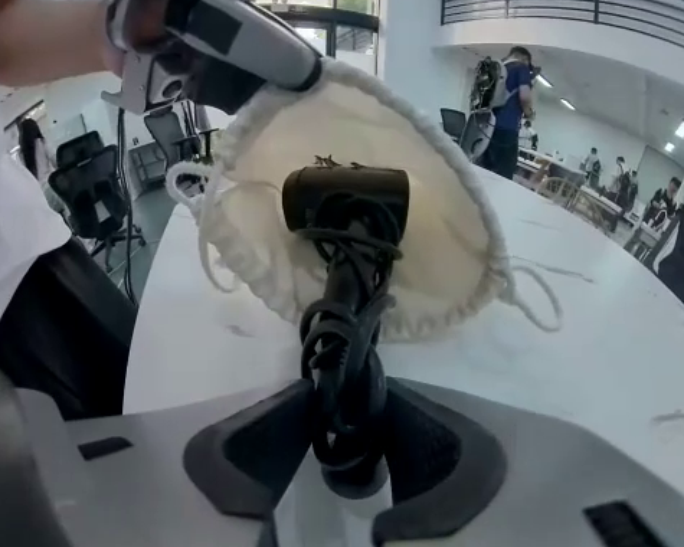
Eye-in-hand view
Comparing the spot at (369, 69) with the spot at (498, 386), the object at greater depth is the spot at (369, 69).
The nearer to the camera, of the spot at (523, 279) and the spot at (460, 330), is the spot at (460, 330).
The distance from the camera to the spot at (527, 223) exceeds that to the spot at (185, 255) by 5 cm.
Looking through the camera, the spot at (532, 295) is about 17 cm away.
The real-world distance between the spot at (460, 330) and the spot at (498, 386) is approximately 5 cm.
